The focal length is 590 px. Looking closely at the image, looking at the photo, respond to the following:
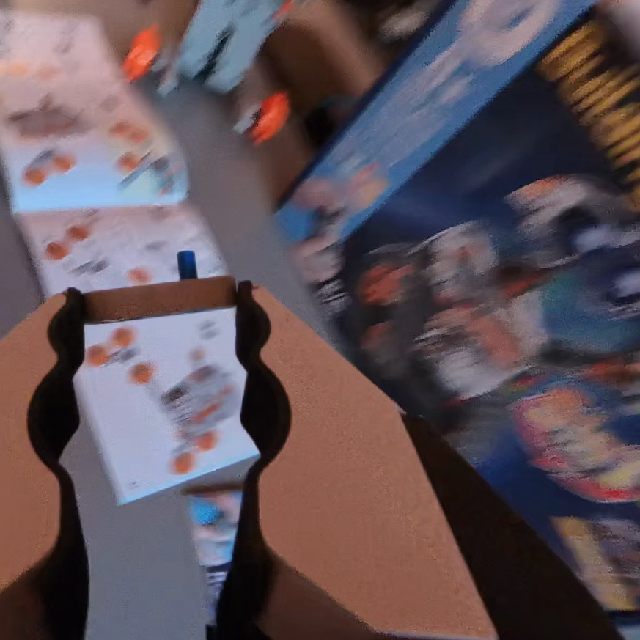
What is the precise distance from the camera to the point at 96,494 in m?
0.271

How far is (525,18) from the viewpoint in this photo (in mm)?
332

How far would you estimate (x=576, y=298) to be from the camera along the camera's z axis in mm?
326

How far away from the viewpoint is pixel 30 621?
0.201 feet

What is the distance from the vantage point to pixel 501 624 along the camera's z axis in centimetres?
7.0

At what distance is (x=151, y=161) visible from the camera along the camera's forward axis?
39.0cm

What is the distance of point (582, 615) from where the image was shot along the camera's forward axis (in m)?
0.074

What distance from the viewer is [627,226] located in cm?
31.1

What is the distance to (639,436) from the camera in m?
0.314
